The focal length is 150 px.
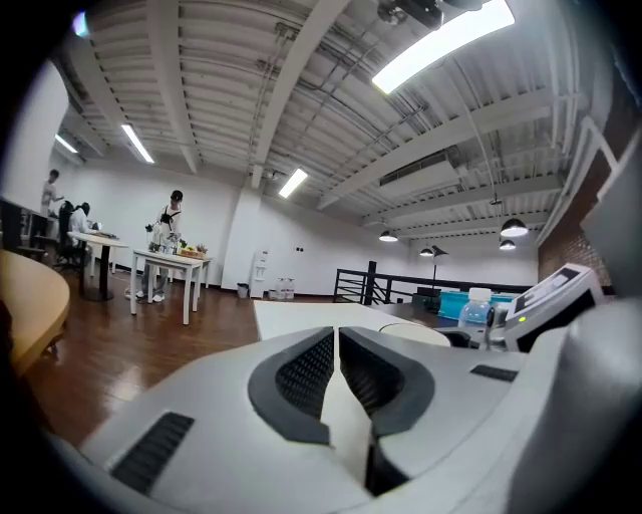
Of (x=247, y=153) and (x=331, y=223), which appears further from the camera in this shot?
(x=331, y=223)

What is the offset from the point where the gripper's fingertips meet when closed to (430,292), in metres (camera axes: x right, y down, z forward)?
(0.857, 0.293, 1.042)

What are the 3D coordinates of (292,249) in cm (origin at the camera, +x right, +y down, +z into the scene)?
(-100.7, -8.8, 386.9)

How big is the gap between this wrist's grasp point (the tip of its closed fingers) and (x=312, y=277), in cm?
414.4

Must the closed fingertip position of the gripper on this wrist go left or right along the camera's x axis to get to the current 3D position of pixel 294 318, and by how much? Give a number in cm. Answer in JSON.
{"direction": "left", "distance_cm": 14.1}

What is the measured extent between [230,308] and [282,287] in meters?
1.447

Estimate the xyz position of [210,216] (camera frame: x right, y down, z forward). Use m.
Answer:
(-2.762, -0.835, 2.866)

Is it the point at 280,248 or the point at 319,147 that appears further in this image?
the point at 280,248

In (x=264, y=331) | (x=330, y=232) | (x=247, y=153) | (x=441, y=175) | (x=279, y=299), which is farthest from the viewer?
(x=330, y=232)

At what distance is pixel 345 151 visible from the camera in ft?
7.555

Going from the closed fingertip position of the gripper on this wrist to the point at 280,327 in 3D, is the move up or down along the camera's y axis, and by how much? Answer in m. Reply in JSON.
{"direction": "down", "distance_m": 0.172}

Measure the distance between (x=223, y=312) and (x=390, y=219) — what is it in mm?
4619

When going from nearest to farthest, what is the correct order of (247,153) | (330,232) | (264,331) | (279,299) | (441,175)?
1. (264,331)
2. (441,175)
3. (247,153)
4. (279,299)
5. (330,232)

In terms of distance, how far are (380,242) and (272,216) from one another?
3952 mm

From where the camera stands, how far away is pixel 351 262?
4892 mm

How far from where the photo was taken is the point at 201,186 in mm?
2687

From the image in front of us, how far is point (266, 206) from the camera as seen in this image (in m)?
3.507

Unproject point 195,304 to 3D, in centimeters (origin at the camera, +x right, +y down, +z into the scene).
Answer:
(-195.9, 74.9, 168.1)

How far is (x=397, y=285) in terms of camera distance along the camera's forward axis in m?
4.969

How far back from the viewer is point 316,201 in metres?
4.218

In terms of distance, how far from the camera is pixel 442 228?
14.186 feet

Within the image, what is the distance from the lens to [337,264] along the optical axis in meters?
4.611

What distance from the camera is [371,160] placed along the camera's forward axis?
243.0 centimetres

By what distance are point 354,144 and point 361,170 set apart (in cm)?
63.9

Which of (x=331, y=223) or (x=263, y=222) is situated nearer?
(x=263, y=222)

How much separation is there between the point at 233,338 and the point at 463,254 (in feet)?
20.658

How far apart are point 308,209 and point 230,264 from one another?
245.0 centimetres
